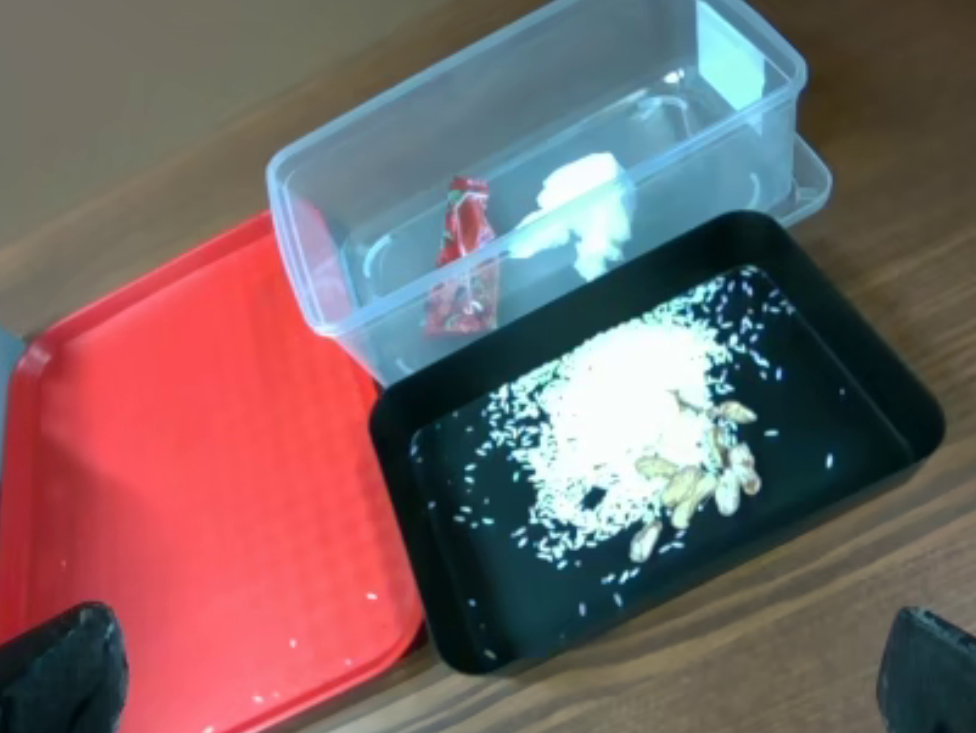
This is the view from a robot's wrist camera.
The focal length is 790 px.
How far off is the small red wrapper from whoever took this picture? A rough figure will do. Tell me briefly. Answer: Roughly 0.45 m from the viewpoint.
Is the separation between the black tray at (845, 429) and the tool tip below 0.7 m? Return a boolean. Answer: true
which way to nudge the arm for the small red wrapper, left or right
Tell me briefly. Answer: Confirmed: left.
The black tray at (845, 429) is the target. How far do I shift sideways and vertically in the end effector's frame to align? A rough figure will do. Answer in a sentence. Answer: You'd move 0.18 m to the right and 0.14 m down.
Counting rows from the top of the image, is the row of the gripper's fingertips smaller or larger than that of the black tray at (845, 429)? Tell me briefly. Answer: The row number is larger for the gripper's fingertips.
